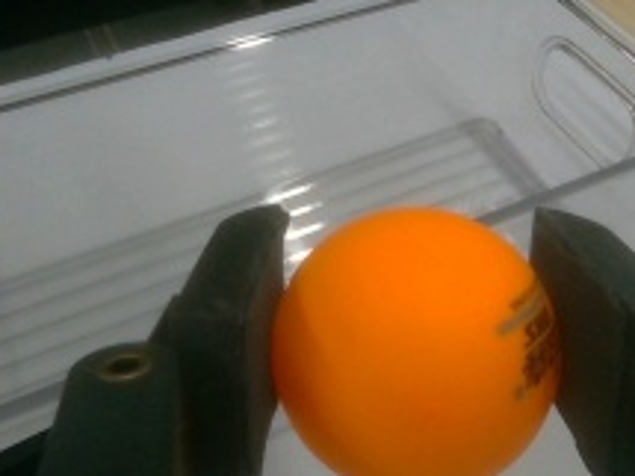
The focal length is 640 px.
Operator: Please tell me the depth of the orange ball at (417,347) as seen from the camera. (in centimeters) A rough figure will do.
Robot: The camera is 7 centimeters from the orange ball at (417,347).
Operator: How much greater is the camera distance to the surface at (406,42) than to the surface at (134,72)? (in centimeters) A rough figure will do.
Robot: Roughly 4 centimeters farther from the camera.
Operator: Please report the distance between the lens and the surface at (491,99). (in centimeters) A rough figure will do.
Robot: That's 28 centimeters.
Operator: Let me know the depth of the surface at (122,276). (in centimeters) A rough figure will do.
Robot: 24 centimeters, roughly.
Operator: Tell me the distance from the camera to the surface at (196,246). (in centimeters) A rough figure will do.
Robot: I'd estimate 24 centimeters.
Operator: What's the spatial distance between the surface at (122,276) and the orange ball at (417,347)? (in centimeters) A rough figure will do.
Robot: Roughly 19 centimeters.
Operator: Give me the direct distance from the surface at (196,246) to the surface at (406,42). (in centimeters) A rough figure will do.
Robot: Looks like 11 centimeters.
